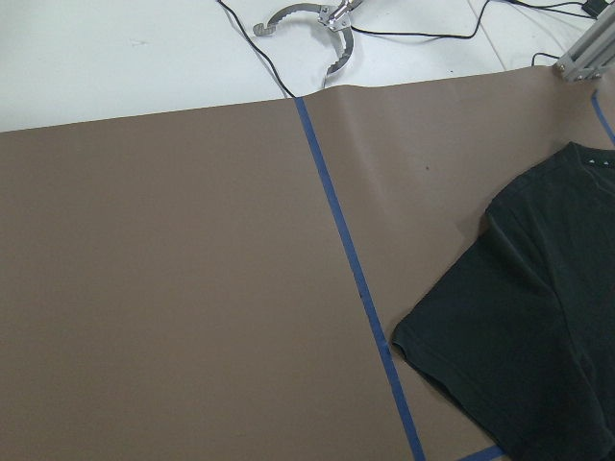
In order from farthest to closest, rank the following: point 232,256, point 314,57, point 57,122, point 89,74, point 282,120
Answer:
point 314,57 > point 89,74 > point 57,122 > point 282,120 > point 232,256

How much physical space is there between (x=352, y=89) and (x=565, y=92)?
0.977ft

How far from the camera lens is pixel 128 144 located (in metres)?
0.440

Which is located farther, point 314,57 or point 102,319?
point 314,57

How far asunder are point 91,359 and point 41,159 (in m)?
0.194

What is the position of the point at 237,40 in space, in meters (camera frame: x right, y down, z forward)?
(-0.102, -0.280, 0.649)

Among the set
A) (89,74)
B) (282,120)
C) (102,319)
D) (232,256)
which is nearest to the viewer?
(102,319)

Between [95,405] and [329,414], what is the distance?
0.189 meters

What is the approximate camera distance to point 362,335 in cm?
41.4

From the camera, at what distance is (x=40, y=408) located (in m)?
0.343

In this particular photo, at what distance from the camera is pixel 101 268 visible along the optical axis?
39.1 cm

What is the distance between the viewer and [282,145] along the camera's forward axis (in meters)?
0.474

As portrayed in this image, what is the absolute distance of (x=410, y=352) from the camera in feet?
1.360

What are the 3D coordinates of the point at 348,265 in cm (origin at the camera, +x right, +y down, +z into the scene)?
(4.0, 3.2, 43.8)

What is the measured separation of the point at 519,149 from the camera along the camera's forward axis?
0.538 meters

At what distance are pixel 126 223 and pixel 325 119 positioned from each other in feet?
0.774

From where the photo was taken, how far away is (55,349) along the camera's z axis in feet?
1.183

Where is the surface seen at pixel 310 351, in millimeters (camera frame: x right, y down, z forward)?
(3, 106, 399)

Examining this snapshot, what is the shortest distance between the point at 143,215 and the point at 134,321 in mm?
98

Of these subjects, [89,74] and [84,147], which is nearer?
[84,147]

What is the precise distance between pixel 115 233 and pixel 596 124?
59.3 cm

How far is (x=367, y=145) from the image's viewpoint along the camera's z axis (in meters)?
0.495
